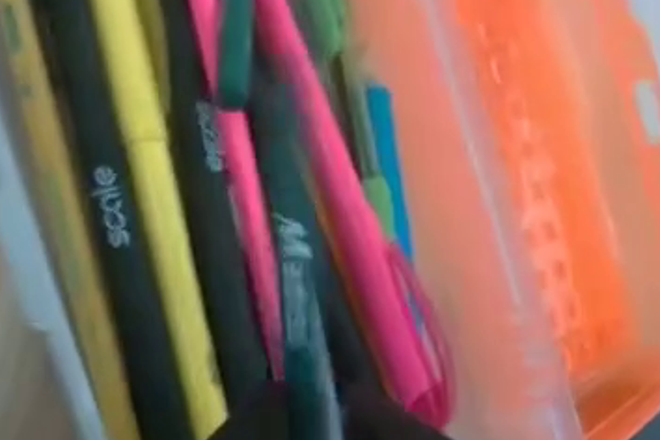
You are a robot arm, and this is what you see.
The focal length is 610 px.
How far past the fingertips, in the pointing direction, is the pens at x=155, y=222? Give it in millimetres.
37 mm.

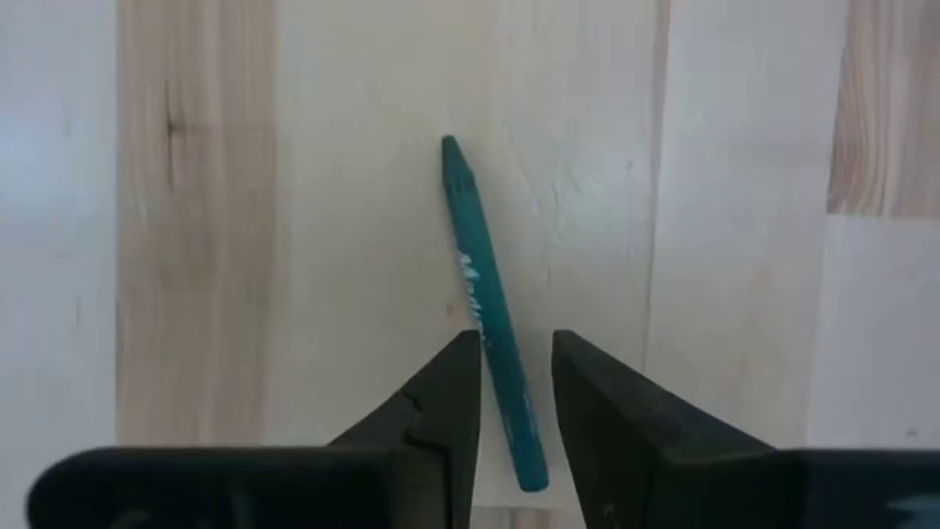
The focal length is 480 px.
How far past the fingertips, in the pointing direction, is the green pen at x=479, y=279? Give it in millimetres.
10 mm.

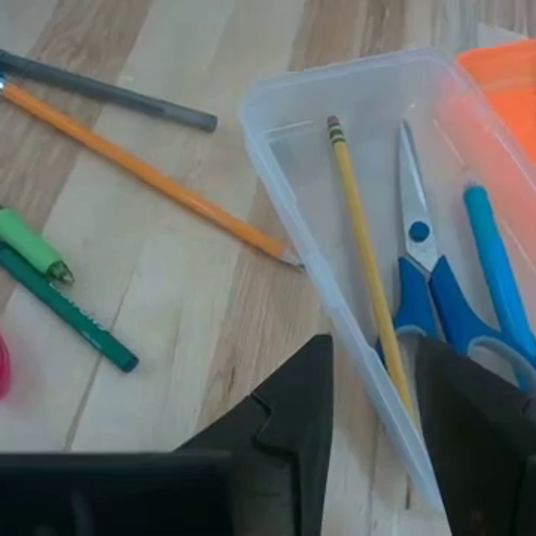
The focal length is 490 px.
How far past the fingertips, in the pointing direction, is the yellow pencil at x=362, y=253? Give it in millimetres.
129 mm.

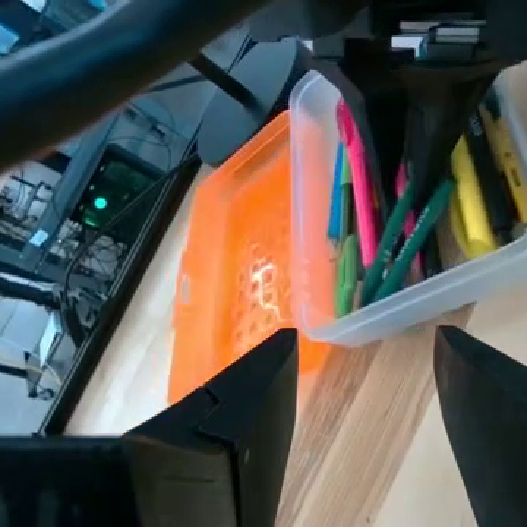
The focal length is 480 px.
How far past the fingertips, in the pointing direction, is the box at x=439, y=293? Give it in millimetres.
93 mm.

